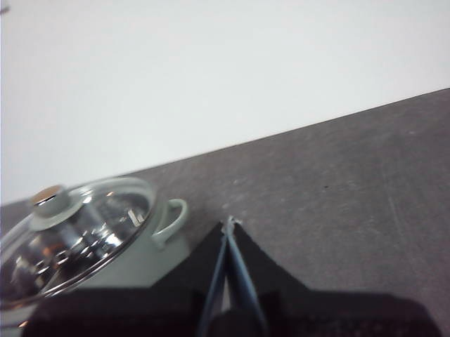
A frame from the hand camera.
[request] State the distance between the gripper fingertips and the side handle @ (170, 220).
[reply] The fingertips are 271 millimeters from the side handle @ (170, 220).
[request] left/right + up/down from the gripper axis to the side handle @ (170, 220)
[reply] The sideways and vertical offset from the gripper's axis to the side handle @ (170, 220) is 74 millimeters left and 130 millimeters down.
